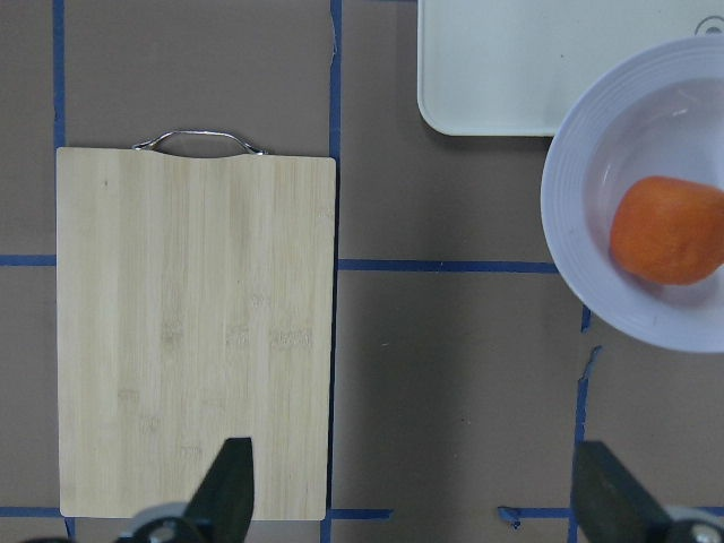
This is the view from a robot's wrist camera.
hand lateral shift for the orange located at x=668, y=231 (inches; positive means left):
-7.4
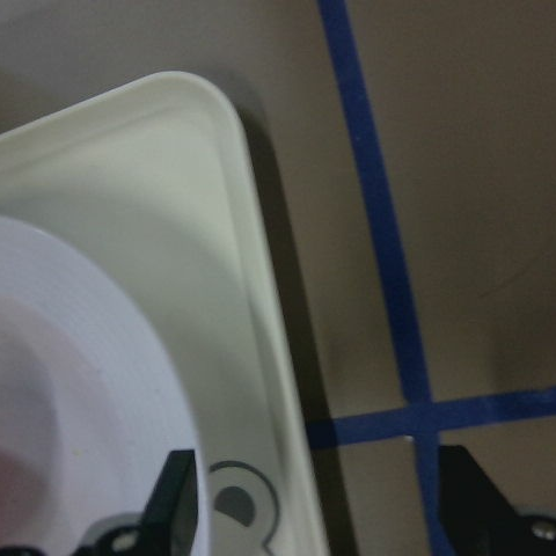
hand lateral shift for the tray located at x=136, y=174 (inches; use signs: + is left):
2.8
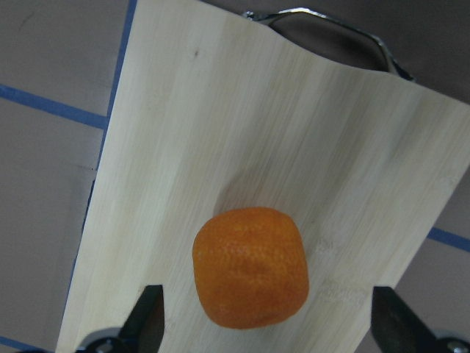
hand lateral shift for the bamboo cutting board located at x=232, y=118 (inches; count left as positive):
0.6
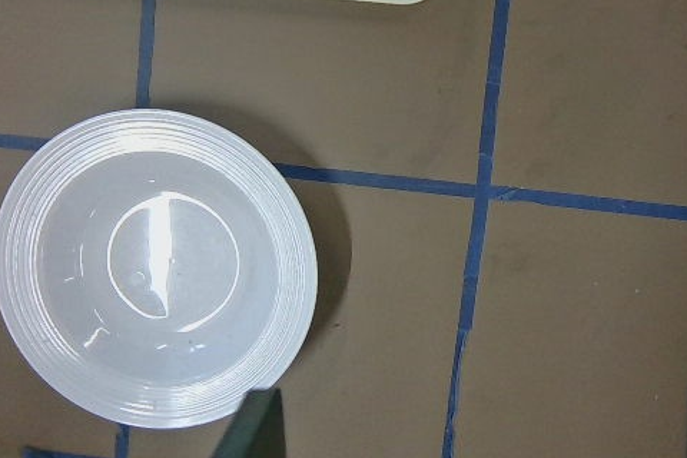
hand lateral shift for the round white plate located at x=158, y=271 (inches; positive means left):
8.3
